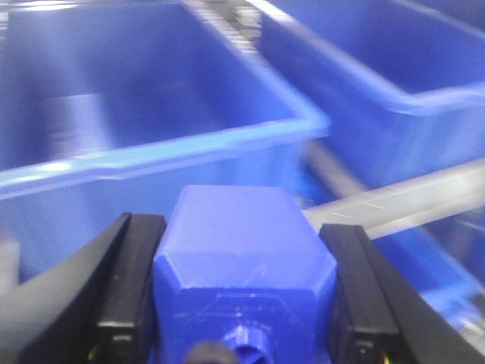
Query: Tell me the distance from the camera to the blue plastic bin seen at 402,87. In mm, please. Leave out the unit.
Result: 837
